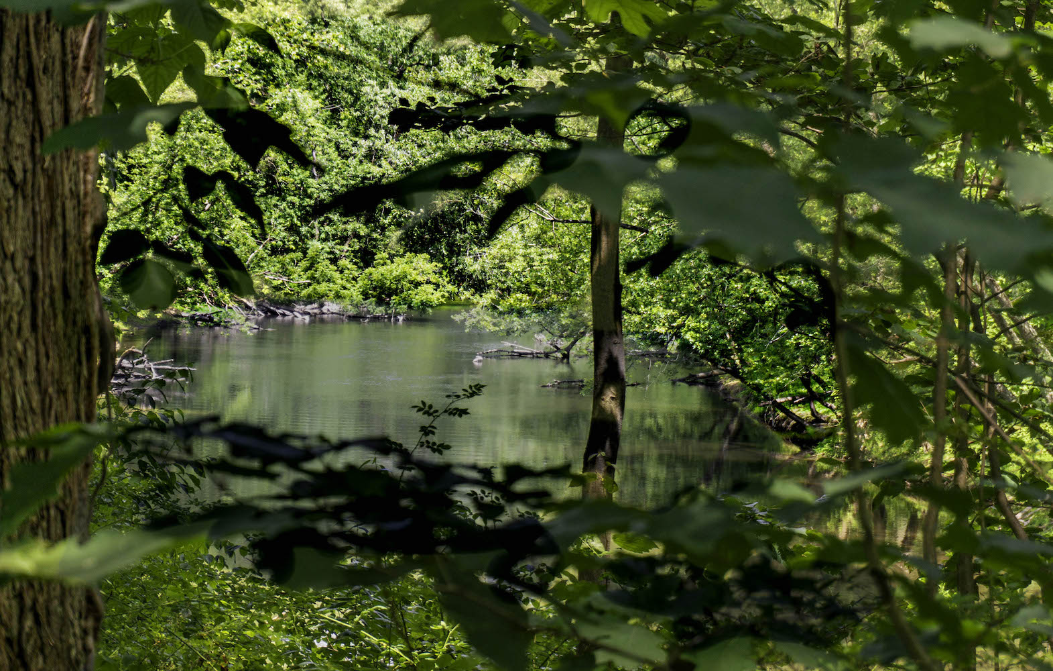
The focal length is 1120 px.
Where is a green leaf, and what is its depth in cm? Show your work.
Position in the image: (739, 211)
Edges: (659, 183), (817, 238)
Apparent size = √((817 − 659)² + (238 − 183)²) = 167 px
True size ≈ 11.0 cm
Distance = focal length × true size ÷ apparent size = 1120 × 11.0 ÷ 167 = 73.8 cm
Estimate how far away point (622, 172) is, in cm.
74.1
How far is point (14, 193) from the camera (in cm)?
82.2
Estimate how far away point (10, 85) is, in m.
0.822
